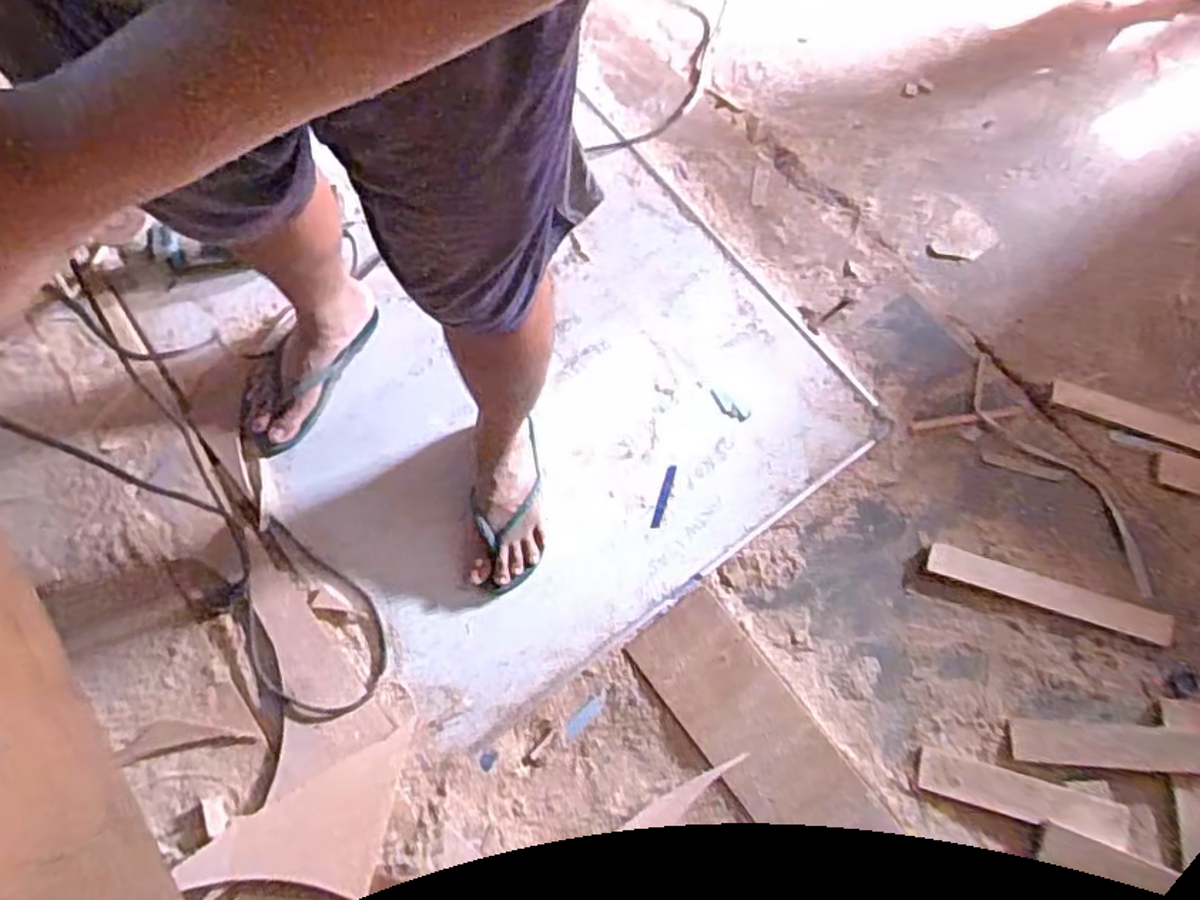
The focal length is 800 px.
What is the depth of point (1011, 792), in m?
0.942
